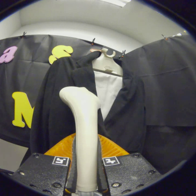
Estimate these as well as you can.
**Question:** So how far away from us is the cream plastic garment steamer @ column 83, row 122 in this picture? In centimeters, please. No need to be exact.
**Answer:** 12 cm

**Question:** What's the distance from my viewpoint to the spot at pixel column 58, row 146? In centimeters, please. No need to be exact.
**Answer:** 9 cm

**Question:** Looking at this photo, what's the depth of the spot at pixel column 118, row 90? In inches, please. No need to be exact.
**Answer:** 12 in

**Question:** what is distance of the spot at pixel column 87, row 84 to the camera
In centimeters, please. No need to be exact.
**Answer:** 26 cm

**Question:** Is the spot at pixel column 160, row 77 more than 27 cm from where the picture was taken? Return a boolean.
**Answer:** true

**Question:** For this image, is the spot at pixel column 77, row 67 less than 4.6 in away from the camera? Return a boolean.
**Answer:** false

